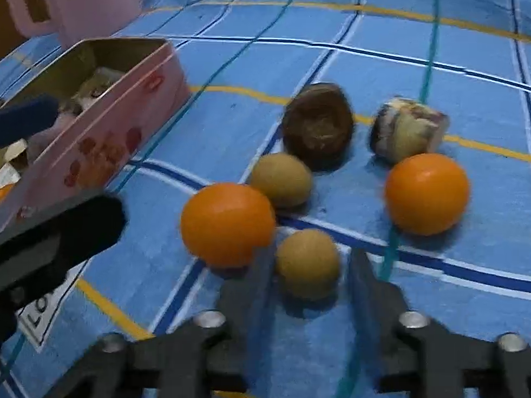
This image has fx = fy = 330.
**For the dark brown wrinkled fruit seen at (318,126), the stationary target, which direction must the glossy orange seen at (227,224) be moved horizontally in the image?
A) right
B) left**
A

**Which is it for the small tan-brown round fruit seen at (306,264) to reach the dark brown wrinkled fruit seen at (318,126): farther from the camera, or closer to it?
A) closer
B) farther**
B

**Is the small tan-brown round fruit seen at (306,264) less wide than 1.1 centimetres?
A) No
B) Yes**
A

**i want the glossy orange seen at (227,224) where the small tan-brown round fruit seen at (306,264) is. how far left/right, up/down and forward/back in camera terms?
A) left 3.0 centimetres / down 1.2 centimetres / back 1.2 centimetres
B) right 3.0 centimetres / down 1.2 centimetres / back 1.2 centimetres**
B

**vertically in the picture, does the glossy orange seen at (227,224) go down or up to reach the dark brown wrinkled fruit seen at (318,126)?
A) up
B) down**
A

